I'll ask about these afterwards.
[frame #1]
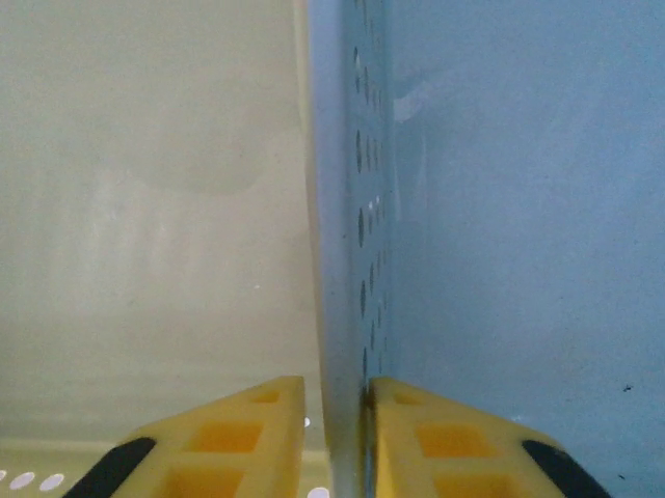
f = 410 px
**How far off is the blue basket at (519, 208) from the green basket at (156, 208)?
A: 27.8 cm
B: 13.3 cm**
B: 13.3 cm

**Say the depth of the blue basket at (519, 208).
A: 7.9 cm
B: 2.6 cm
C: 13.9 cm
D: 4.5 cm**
C: 13.9 cm

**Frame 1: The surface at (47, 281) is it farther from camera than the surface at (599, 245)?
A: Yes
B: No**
A: Yes

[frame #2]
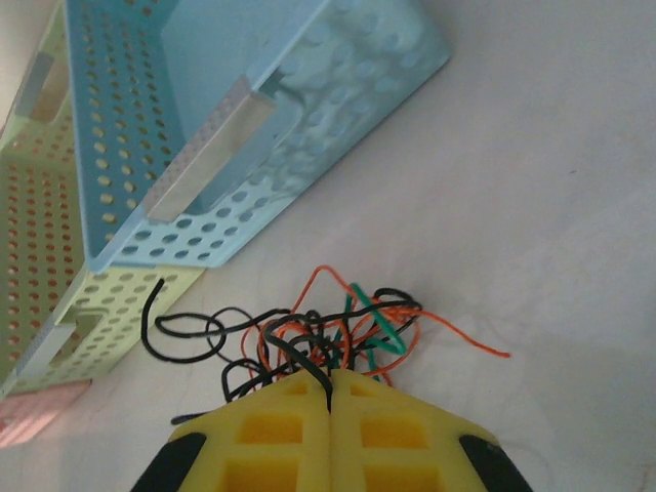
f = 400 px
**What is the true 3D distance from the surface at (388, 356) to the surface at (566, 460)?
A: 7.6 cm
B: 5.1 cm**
A: 7.6 cm

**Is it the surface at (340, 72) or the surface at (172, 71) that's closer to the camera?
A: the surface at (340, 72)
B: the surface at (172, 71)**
A: the surface at (340, 72)

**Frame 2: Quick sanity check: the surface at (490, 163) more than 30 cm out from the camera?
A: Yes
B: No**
B: No

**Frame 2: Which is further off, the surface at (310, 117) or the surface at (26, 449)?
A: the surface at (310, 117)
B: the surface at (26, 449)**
B: the surface at (26, 449)

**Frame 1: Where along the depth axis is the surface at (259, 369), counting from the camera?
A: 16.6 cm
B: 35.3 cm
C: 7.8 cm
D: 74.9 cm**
A: 16.6 cm

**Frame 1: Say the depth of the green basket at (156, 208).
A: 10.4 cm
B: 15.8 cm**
B: 15.8 cm

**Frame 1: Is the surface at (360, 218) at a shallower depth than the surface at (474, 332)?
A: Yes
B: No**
A: Yes

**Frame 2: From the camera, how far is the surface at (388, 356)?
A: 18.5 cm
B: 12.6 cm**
A: 18.5 cm

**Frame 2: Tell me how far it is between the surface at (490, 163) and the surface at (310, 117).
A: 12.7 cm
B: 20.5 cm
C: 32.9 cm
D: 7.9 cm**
D: 7.9 cm

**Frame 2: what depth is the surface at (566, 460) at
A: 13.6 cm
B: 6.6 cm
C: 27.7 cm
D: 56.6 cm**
A: 13.6 cm

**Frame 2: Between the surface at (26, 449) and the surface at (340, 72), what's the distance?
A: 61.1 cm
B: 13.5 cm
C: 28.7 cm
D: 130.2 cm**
A: 61.1 cm

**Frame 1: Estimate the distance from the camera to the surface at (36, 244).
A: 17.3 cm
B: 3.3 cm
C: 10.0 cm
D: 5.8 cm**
A: 17.3 cm

